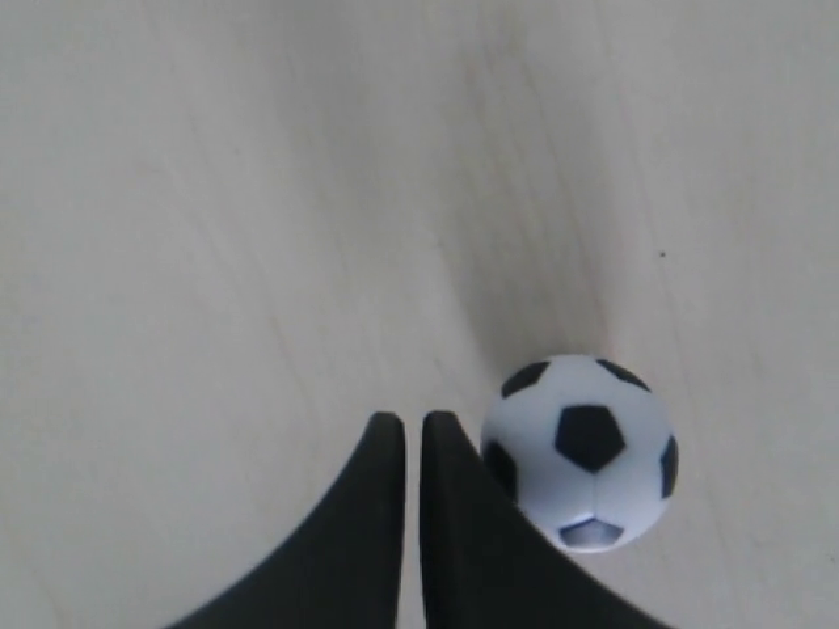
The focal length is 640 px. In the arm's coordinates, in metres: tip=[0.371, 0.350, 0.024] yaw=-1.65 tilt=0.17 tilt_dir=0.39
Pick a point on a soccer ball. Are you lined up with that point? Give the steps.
Soccer ball: at (578, 442)
Where the gripper would land: (419, 418)
Gap right in the picture ≈ 0.026 m
Gap up in the picture ≈ 0.010 m (measured parallel to the ground, though from here the point appears below the landing spot)
Picture right, in the arm's axes = (cos(yaw), sin(yaw)) = (cos(-1.65), sin(-1.65)) = (-0.079, -0.997)
Picture up, in the arm's axes = (-sin(yaw), cos(yaw)) = (0.997, -0.079)
Move = gap right · picture right + gap up · picture up = 0.026 · (-0.079, -0.997) + 0.010 · (0.997, -0.079) = (0.008, -0.027) m
New position = tip + move = (0.371, 0.350) + (0.008, -0.027) = (0.379, 0.323) m
Length of the move = √(0.008² + (-0.027)²) = 0.028 m
Lined up (within 0.02 m)? 0.028 ≥ 0.02, so no
